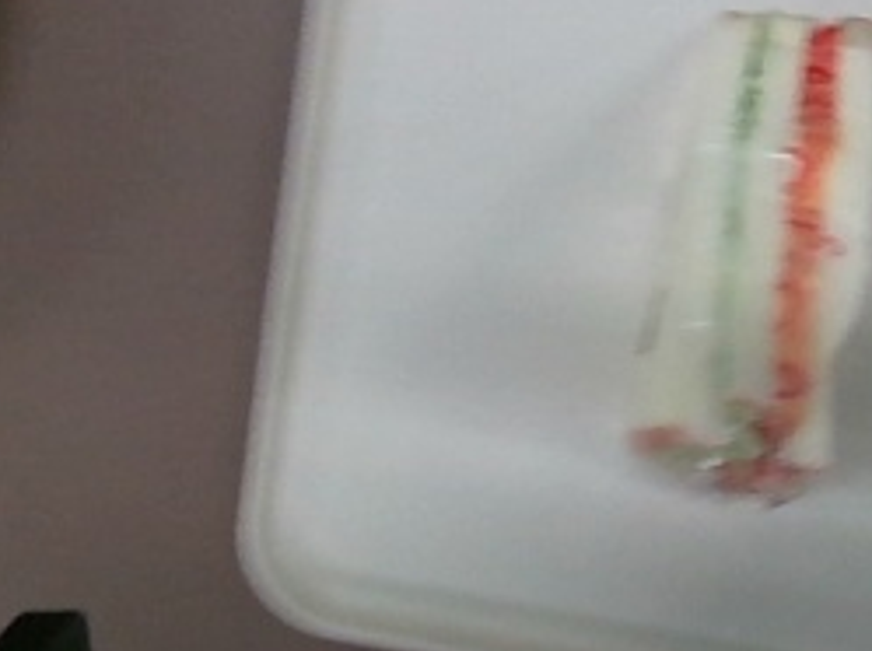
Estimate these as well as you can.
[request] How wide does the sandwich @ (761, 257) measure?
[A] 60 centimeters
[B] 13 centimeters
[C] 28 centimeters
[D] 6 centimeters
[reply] [D] 6 centimeters
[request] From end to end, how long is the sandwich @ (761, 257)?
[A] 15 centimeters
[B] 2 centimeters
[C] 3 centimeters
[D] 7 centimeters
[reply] [A] 15 centimeters
